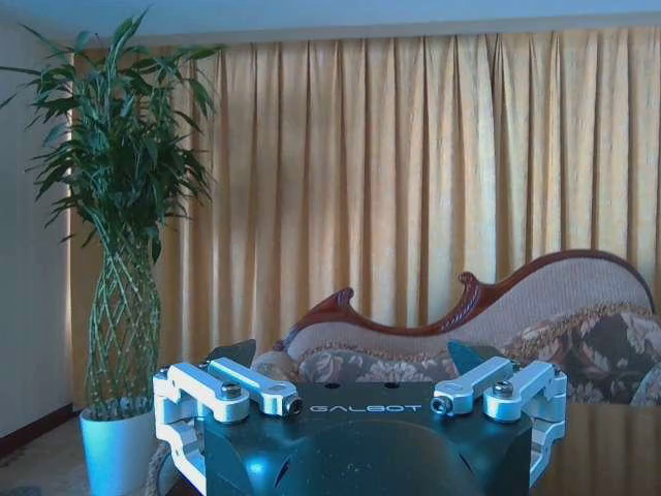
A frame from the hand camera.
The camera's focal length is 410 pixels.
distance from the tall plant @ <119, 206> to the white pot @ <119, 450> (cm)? 106 centimetres
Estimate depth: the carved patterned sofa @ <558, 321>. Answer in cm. 160 centimetres
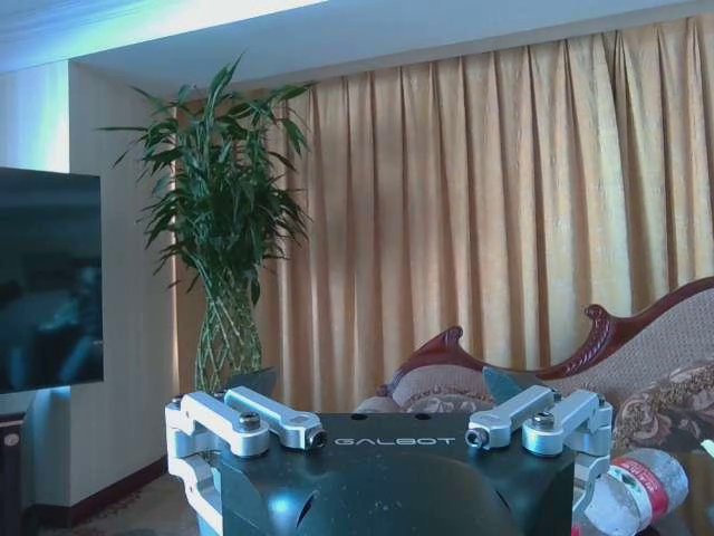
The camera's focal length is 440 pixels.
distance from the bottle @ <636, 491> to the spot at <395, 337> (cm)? 208 centimetres
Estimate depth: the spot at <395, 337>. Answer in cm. 251 centimetres
